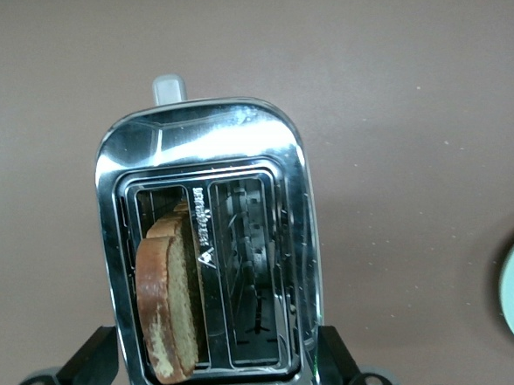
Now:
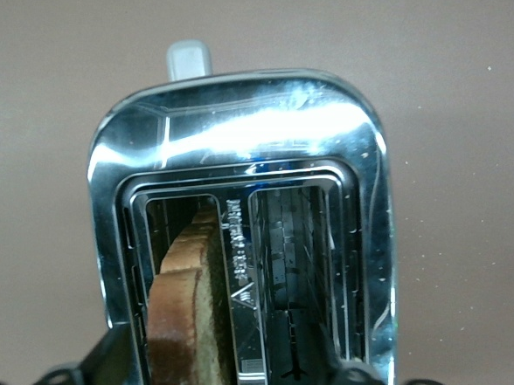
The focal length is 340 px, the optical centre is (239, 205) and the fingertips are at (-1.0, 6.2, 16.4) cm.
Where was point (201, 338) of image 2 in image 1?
[173, 283]
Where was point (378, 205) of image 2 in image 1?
[298, 190]
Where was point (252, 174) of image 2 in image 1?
[210, 170]
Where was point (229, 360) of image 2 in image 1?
[199, 314]
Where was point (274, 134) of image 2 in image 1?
[224, 142]
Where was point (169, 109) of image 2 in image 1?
[151, 125]
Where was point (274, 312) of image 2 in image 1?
[244, 287]
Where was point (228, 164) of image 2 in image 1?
[193, 163]
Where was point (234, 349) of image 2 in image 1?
[202, 300]
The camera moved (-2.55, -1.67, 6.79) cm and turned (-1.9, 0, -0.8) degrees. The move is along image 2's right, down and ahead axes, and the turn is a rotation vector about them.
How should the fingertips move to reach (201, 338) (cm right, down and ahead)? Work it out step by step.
Match in image 1: (173, 283)
Lens distortion: small
With the camera's turn undone = (173, 283) rotated by (1.9, 0, 0.8) degrees = (172, 270)
Parallax in y = 270 - 338 = -68 px
Pixels from centre = 270 - 205 = 65 px
Depth = (focal length × move down - pixels from centre × move ahead) / parallax = (340 × (-1.67) - 65 × 6.79) / (-68) = (-567.8 - 441.35) / (-68) = -1009.15 / (-68) = 14.8 cm
Right of the camera = (x - centre x) × depth / focal length = (201 - 239) × 14.8 / 340 = -1.7 cm
Down from the camera = (y - centre y) × depth / focal length = (338 - 205) × 14.8 / 340 = 5.8 cm
From the fingertips = (right, down, depth) - fingertips = (-1.7, 5.8, 14.8) - (-1.0, 6.2, 16.4) = (-0.7, -0.4, -1.6) cm
Between the fingers? yes
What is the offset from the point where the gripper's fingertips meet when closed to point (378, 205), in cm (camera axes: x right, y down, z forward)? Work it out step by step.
Match in image 1: (298, 190)
Lens distortion: small
With the camera's turn undone = (298, 190) rotated by (1.9, 0, 0.8) degrees = (298, 180)
Parallax in x = 298 - 378 = -80 px
Pixels from centre = 298 - 239 = 59 px
Depth = (focal length × move right - pixels from centre × move ahead) / parallax = (340 × (-2.55) - 59 × 6.79) / (-80) = (-867 - 400.61) / (-80) = -1267.61 / (-80) = 15.8 cm
Right of the camera = (x - centre x) × depth / focal length = (378 - 239) × 15.8 / 340 = 6.5 cm
Down from the camera = (y - centre y) × depth / focal length = (205 - 205) × 15.8 / 340 = 0.0 cm
From the fingertips = (right, down, depth) - fingertips = (6.5, 0.0, 15.8) - (-1.0, 6.2, 16.4) = (7.5, -6.2, -0.6) cm
Between the fingers? no
